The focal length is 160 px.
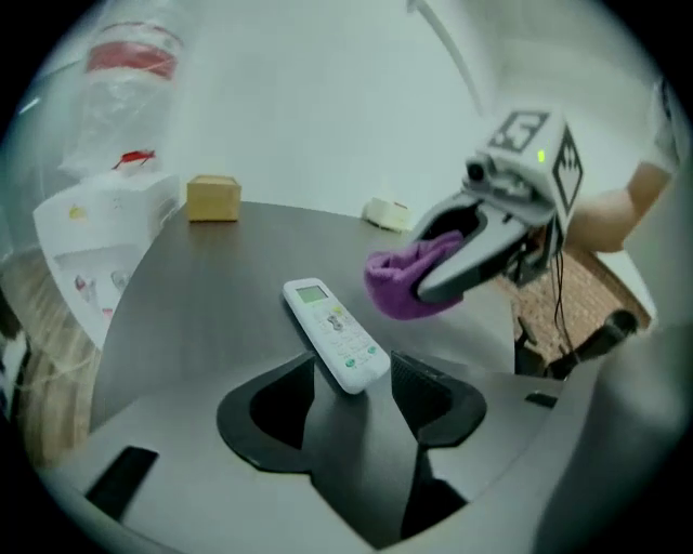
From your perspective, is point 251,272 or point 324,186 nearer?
point 251,272

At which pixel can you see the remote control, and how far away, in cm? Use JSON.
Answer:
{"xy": [328, 326], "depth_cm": 14.1}

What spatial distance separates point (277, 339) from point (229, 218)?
1.087ft

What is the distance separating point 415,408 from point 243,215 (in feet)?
1.614

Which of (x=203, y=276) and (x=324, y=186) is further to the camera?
(x=324, y=186)

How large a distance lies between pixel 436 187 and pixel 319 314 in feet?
4.610

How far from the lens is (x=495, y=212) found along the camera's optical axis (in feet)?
0.330

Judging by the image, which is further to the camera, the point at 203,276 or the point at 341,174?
the point at 341,174

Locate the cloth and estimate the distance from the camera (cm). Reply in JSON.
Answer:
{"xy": [407, 285], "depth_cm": 12.1}

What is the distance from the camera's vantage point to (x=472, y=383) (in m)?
0.150

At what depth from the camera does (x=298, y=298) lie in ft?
0.524

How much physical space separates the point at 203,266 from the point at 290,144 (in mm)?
547

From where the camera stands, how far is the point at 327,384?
11.6 cm

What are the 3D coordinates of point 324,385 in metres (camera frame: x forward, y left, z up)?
(0.114, 0.020, -0.090)

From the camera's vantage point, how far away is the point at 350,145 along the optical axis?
59.7cm

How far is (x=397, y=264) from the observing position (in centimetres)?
12.7

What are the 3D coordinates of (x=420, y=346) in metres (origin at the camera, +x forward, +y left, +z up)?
(0.186, -0.089, -0.092)

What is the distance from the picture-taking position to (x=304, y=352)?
13.5cm

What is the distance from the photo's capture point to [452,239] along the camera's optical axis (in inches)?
5.02
